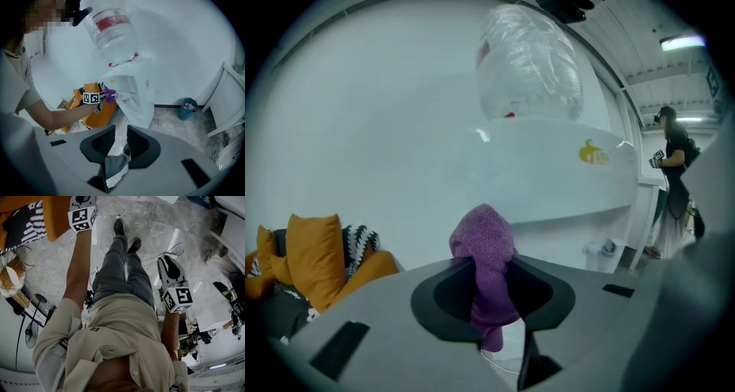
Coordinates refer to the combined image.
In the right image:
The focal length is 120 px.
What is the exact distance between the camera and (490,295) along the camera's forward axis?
3.30 inches

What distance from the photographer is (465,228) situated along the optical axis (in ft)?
0.308

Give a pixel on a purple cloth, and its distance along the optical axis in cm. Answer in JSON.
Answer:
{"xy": [486, 256], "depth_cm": 8.3}

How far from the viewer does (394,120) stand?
305mm

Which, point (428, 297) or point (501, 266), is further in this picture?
point (501, 266)

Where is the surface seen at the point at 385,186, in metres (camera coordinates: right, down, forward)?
(-0.370, -0.037, 0.324)

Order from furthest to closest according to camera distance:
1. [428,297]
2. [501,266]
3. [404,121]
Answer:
[404,121], [501,266], [428,297]

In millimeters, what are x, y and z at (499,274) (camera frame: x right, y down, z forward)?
(7, 62, 82)

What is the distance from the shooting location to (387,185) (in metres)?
0.322

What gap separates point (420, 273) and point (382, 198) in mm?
436

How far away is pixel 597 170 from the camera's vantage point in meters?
0.106

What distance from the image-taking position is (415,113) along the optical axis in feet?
0.986

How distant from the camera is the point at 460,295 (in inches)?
2.74

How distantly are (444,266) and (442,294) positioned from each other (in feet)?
0.075

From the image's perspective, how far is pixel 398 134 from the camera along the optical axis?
12.20 inches

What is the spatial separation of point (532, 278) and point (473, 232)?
5.5cm

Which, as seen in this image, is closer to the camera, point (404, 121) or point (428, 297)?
point (428, 297)
